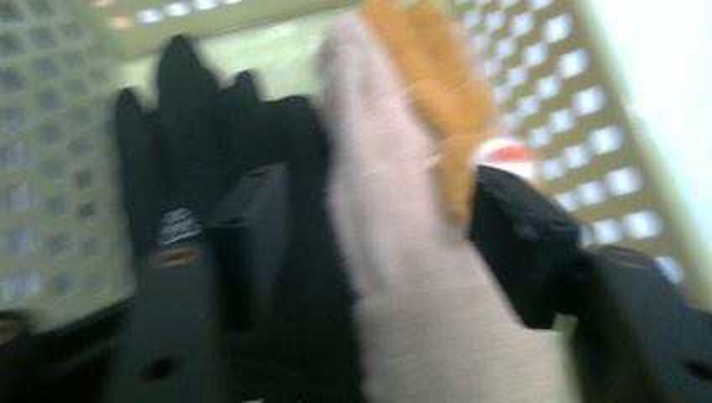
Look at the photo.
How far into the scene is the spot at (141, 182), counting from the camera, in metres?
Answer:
0.159 m.
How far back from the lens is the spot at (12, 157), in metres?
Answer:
0.125 m.
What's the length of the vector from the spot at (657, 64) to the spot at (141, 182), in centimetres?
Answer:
27.9 cm.
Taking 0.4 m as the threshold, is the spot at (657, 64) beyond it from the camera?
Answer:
No.
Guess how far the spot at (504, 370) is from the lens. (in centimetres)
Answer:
13.2 cm.
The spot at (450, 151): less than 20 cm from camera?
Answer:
Yes.
